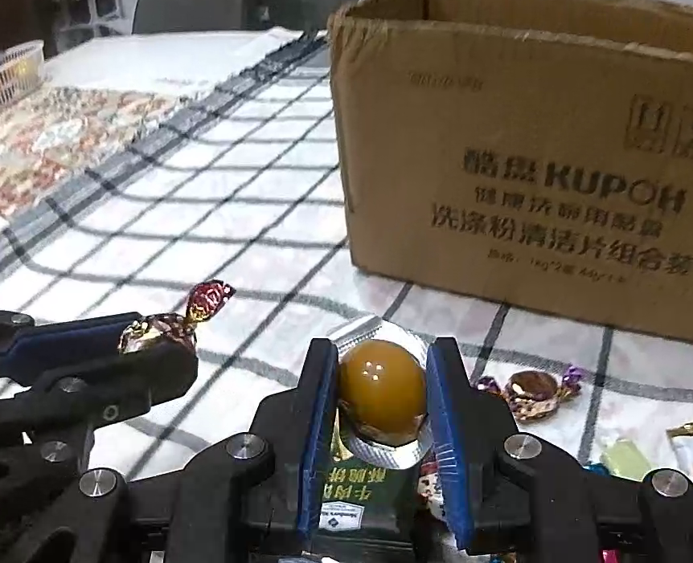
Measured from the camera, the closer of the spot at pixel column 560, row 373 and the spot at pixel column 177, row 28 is the spot at pixel column 560, row 373.
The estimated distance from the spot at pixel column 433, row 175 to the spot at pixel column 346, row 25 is 8.1cm.
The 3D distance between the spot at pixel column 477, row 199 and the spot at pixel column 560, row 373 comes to 9.7cm.
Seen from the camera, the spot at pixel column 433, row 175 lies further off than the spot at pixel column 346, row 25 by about 3.2cm.
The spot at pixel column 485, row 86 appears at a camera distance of 18.6cm.
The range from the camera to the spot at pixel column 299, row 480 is 7.9cm.
